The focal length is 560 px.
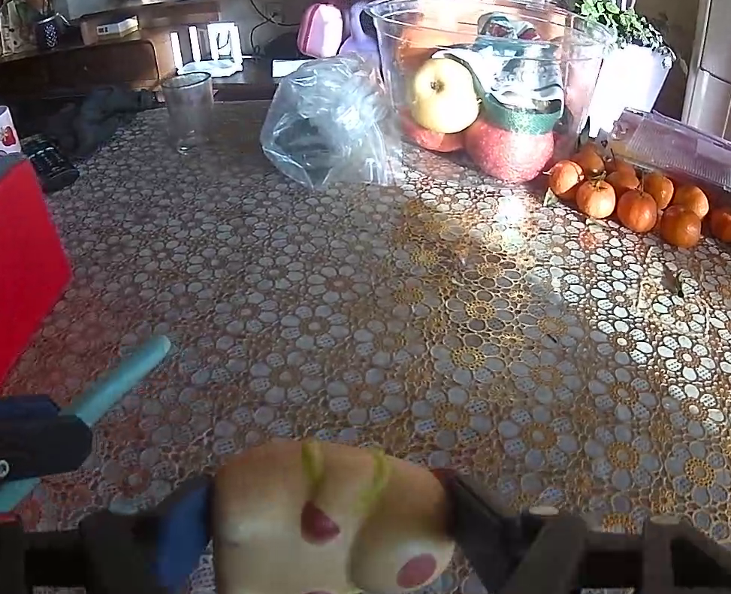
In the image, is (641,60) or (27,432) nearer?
(27,432)

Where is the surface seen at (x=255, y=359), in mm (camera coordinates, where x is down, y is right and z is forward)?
(38, -67, 334)

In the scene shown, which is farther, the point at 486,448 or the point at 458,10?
the point at 458,10

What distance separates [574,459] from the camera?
0.28 m

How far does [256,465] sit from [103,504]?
0.18m

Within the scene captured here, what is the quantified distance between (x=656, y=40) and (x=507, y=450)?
59.84 inches

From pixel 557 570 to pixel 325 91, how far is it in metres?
0.48

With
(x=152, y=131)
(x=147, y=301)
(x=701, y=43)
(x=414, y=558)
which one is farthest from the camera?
(x=701, y=43)

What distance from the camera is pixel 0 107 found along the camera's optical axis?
523 millimetres

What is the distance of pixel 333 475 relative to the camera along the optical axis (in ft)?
0.42

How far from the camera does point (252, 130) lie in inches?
24.37

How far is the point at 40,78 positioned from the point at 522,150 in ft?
7.40

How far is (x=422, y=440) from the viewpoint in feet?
0.94

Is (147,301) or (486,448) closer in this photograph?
(486,448)

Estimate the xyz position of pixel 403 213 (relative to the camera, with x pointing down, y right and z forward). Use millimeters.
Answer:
(-70, 31, 465)

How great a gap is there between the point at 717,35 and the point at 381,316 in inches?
59.86

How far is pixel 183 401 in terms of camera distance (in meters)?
0.31

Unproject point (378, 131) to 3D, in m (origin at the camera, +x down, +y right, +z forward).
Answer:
(-0.152, 0.013, 0.501)

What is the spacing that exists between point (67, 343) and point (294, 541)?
0.982 feet

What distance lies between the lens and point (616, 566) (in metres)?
0.08

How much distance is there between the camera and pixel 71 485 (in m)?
0.26

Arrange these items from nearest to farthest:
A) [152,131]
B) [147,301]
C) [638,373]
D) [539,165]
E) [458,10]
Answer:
[638,373], [147,301], [539,165], [458,10], [152,131]

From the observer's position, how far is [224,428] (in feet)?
0.96
